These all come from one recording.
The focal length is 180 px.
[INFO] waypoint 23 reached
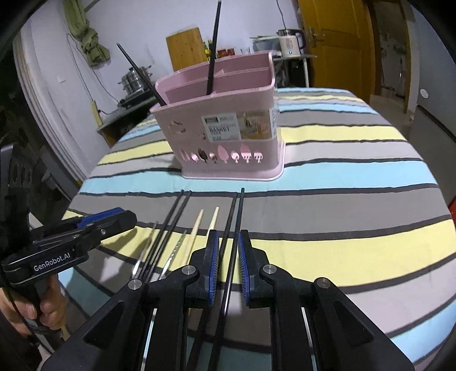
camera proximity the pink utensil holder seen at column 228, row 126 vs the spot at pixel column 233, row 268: the spot at pixel column 233, row 268
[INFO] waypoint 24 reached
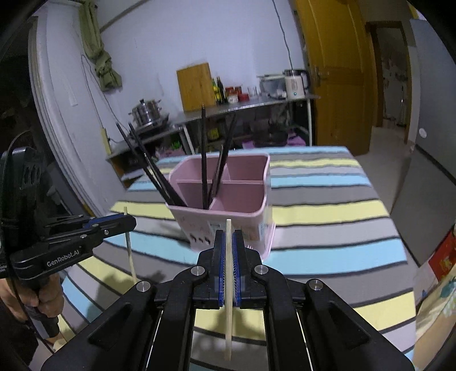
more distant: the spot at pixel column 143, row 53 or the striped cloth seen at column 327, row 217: the spot at pixel column 143, row 53
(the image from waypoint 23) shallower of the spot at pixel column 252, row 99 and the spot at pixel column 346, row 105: the spot at pixel column 252, row 99
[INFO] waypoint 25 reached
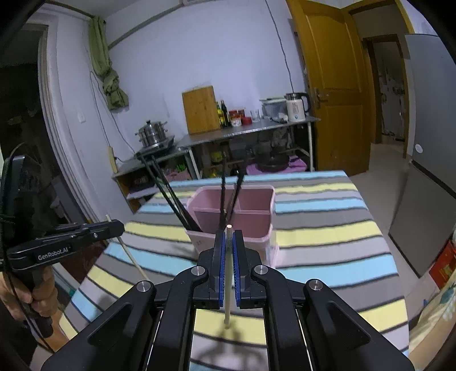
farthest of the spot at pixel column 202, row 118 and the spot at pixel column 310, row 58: the spot at pixel column 202, row 118
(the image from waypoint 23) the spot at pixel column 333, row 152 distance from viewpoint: 20.3 centimeters
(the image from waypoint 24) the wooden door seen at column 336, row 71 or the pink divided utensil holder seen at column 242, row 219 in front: the pink divided utensil holder
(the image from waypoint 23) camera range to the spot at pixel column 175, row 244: 17.8 centimeters
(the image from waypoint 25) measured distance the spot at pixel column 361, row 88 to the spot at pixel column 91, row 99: 257.3 centimeters
